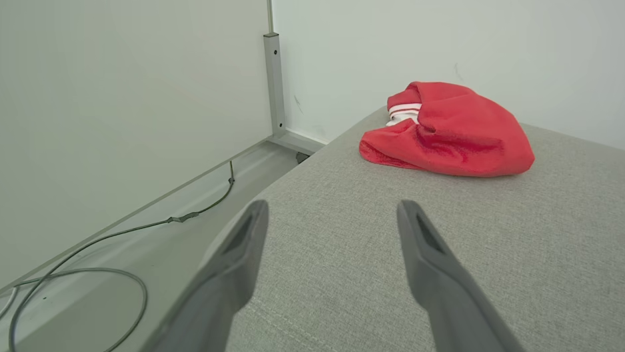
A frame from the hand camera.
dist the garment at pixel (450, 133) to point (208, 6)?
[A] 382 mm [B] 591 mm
B
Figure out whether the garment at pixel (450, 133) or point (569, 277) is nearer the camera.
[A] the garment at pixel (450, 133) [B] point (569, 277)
B
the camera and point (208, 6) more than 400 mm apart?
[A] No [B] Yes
B
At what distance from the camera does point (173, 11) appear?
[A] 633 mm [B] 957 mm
A
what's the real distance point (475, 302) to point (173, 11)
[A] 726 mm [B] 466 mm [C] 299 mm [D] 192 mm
A
